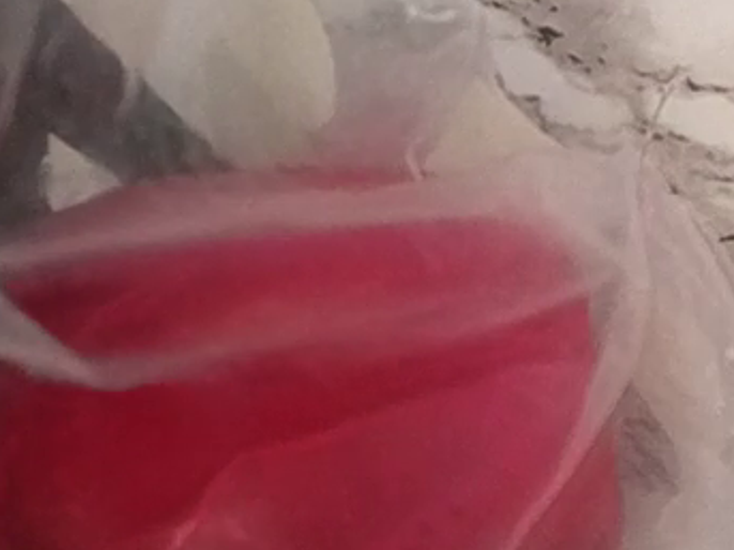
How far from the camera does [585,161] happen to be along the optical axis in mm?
115

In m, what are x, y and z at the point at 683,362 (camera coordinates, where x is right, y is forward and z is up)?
(0.046, 0.099, -0.012)

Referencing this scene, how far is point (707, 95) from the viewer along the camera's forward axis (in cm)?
10.6

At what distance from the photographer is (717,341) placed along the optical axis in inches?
3.83

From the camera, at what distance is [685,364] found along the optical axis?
0.324ft

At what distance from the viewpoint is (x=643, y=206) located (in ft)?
0.355

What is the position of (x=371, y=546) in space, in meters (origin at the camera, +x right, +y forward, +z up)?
(0.001, 0.086, -0.033)

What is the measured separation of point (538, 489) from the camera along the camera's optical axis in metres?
0.092

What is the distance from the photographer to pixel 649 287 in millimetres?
105

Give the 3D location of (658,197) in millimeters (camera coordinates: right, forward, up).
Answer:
(45, 107, 12)

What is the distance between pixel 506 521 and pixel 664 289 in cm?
4.1

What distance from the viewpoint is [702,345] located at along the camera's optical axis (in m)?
0.098

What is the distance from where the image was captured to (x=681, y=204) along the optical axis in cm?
10.5
